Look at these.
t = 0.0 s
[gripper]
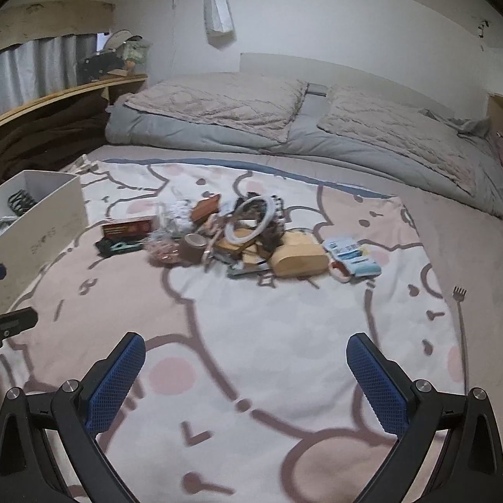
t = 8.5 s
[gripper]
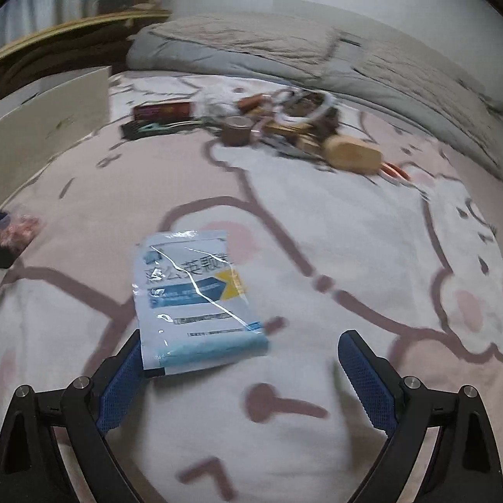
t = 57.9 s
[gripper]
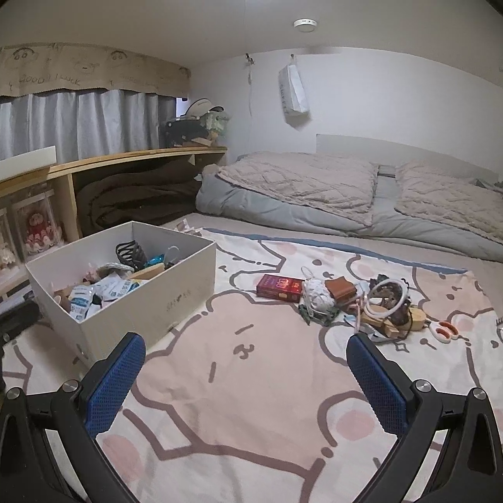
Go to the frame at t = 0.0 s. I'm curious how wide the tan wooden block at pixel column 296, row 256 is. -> In reality, the tan wooden block at pixel column 296, row 256 is 43 millimetres wide.
